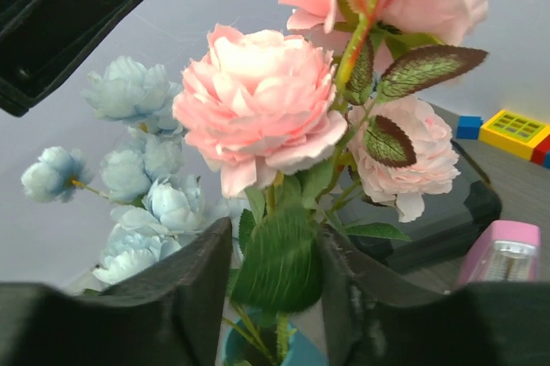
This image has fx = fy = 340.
When painting this scene from back to front, would the vase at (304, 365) be painted before the tall pink bloom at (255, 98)?
yes
Would sliding the vase a little rightward in the image bring it nearer to the pink metronome?
yes
With only the camera's flash lighting them and equally reflective surfaces, which should I tell someone will look brighter, the tall pink bloom or the pink metronome?
the tall pink bloom
Swiping on a touchscreen showing this image from the tall pink bloom straight over to the pink metronome, would the swipe go left or right?
right
In top-left-origin pixel coordinates, would checking whether the y of the pink metronome exceeds the y of the vase return true?
no
